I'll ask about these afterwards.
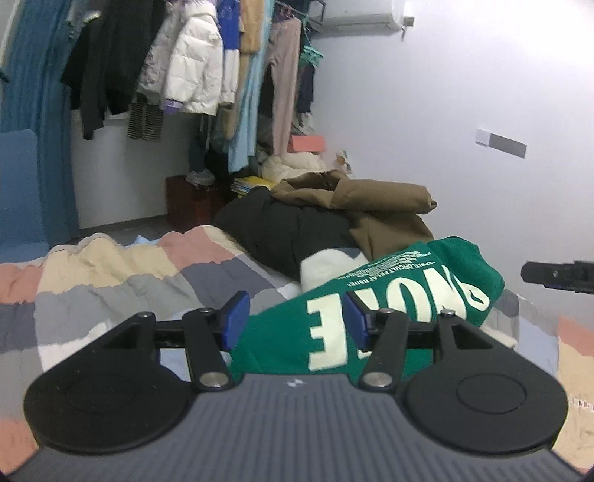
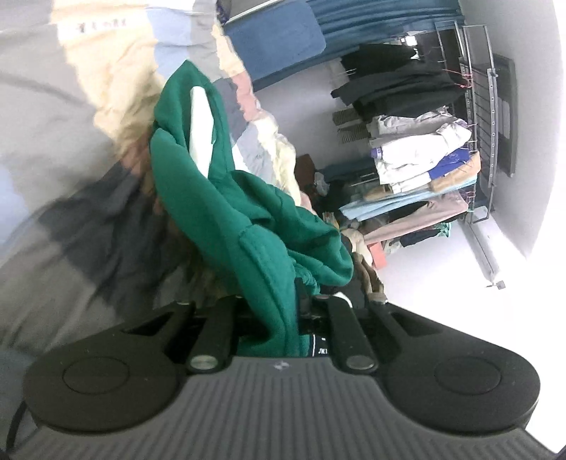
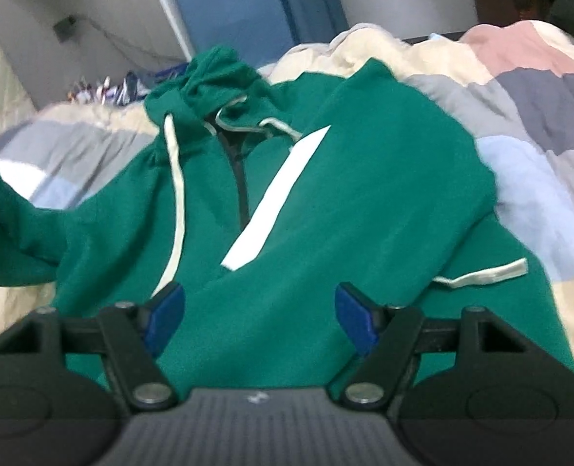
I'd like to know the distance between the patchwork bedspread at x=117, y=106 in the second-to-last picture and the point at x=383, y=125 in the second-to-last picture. approx. 1.93 meters
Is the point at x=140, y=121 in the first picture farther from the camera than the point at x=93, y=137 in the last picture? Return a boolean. true
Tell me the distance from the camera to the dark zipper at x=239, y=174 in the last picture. approx. 0.43 meters
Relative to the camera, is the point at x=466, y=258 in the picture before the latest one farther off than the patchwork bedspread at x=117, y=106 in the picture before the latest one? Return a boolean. true
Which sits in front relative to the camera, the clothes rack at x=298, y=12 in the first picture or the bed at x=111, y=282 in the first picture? the bed
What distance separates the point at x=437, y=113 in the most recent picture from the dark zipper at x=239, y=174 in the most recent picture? approx. 0.24 meters
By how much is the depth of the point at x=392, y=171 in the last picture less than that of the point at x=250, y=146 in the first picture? 1.26 meters
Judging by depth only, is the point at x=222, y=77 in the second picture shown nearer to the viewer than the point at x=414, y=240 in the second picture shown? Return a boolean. true
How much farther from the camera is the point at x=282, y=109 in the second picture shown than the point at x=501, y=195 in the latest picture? 2.37 meters
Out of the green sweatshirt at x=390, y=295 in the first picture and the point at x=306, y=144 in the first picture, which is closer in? the green sweatshirt at x=390, y=295 in the first picture
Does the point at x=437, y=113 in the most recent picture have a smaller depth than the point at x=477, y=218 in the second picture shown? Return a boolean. true
